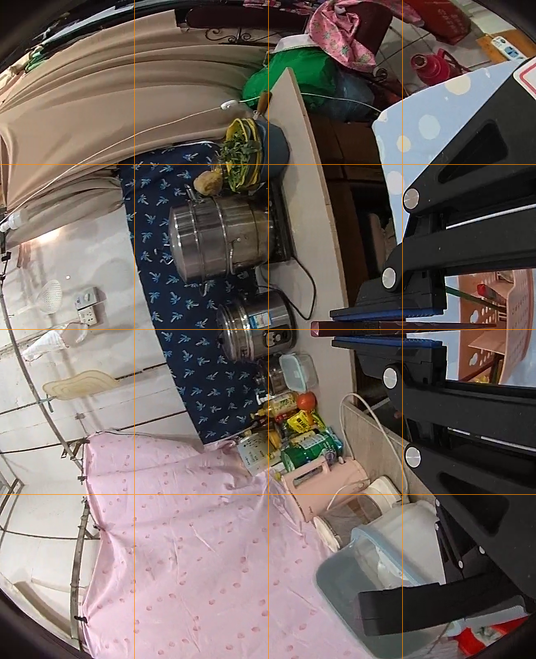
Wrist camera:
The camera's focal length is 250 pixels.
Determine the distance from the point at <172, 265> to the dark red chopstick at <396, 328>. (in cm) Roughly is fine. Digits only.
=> 106
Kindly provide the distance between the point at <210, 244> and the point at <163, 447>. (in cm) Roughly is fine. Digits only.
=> 102
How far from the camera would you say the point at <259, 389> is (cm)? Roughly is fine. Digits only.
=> 130
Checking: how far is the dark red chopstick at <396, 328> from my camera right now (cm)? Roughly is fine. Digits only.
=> 12
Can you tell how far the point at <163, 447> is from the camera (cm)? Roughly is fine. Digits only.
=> 111
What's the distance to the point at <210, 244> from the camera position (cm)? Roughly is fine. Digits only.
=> 71
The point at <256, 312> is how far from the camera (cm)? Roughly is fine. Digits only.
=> 92
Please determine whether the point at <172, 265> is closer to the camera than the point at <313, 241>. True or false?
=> False.
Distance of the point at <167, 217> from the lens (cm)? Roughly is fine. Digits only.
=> 97
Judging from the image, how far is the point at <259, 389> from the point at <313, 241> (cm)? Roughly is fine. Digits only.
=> 85
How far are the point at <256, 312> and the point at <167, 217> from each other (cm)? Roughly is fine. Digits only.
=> 59
